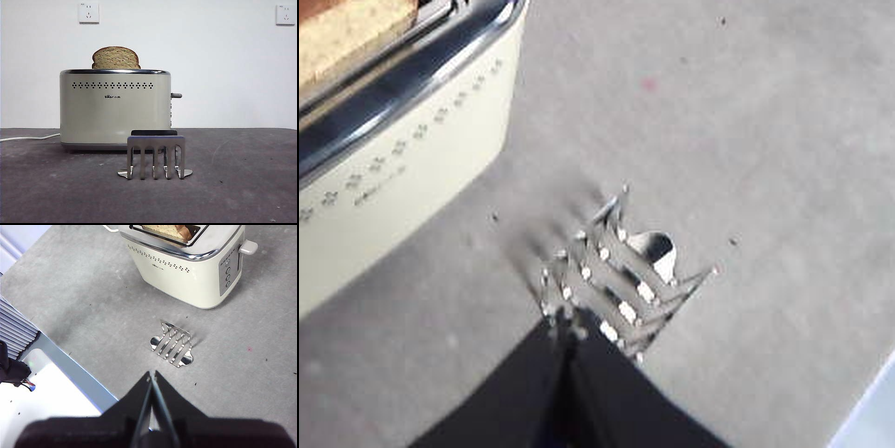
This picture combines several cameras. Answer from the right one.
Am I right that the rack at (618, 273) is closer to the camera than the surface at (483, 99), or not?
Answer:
No.
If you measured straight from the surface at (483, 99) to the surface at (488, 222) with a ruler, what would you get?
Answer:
Approximately 127mm.
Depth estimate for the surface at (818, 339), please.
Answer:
Approximately 525mm.
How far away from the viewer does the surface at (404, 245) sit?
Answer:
Approximately 498mm.
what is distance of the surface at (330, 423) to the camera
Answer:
Approximately 453mm.
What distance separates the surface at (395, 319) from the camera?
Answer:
Approximately 480mm.
